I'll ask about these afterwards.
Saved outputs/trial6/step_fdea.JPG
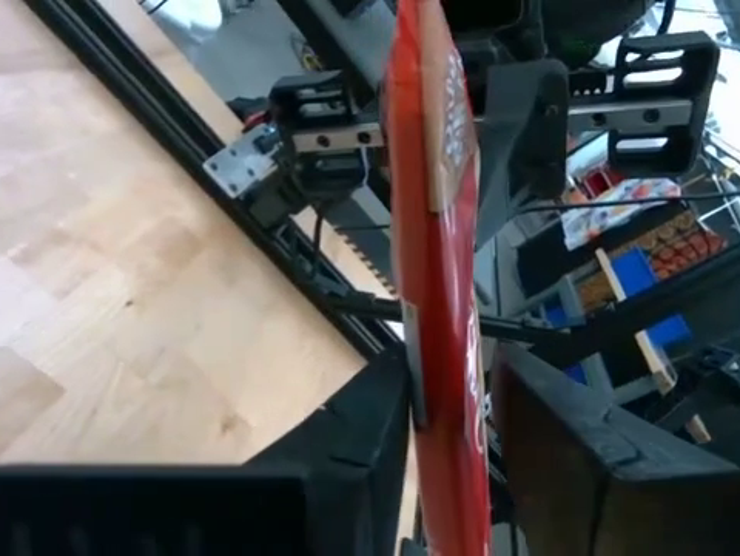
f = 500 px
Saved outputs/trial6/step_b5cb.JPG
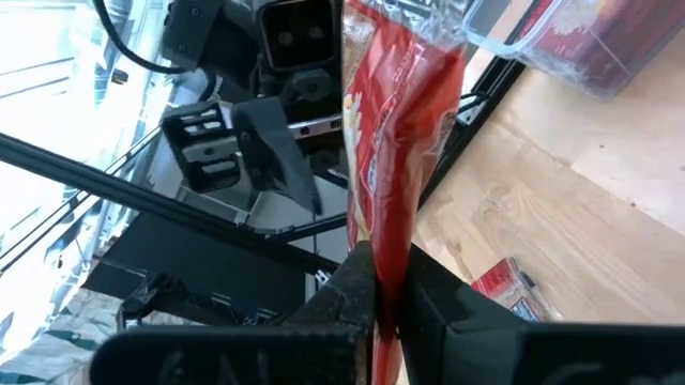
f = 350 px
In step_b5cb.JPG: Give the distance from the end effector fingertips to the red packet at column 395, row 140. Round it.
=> It measures 2 inches.
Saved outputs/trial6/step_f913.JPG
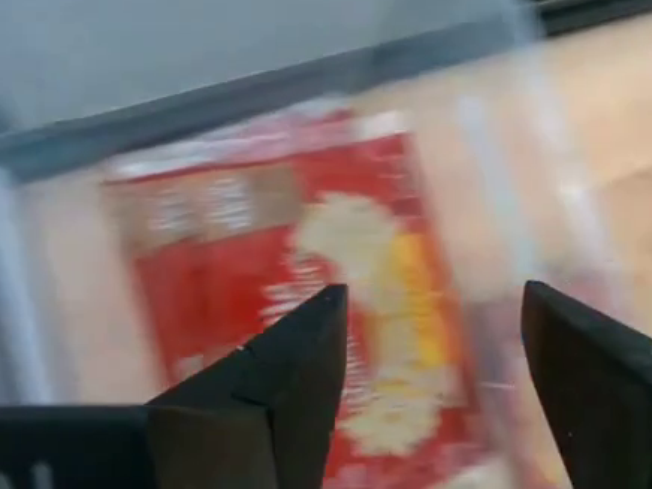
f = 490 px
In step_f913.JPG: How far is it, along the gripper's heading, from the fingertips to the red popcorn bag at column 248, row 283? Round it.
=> Roughly 4 inches ahead of the tips.
